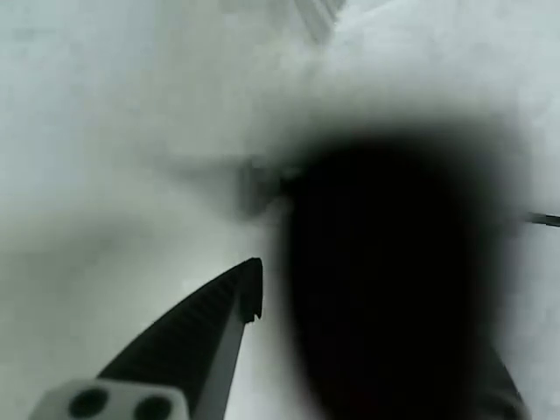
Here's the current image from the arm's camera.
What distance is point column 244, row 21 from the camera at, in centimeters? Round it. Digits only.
19

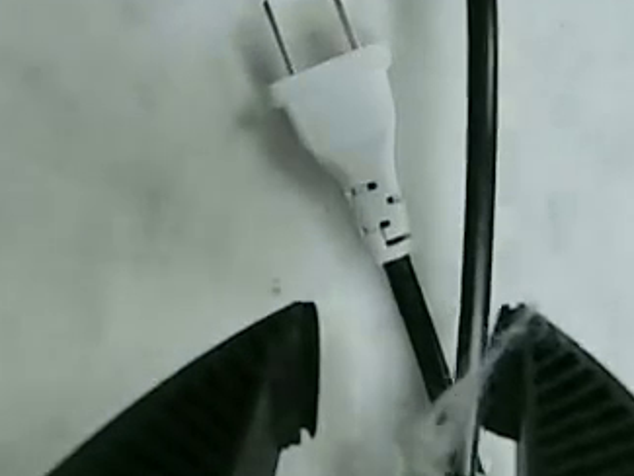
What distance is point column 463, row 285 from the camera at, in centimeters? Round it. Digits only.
16

